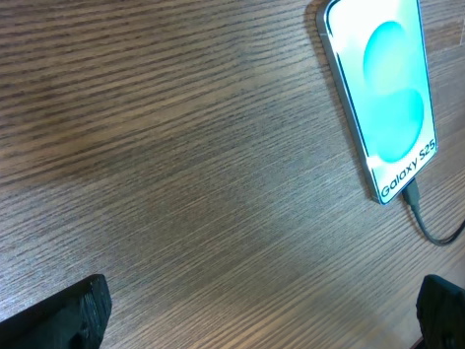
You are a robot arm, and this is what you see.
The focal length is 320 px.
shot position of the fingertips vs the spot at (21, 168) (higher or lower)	Lower.
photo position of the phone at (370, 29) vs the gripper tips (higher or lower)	Higher.
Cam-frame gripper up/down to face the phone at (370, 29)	Up.
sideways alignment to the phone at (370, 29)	5.6 centimeters right.
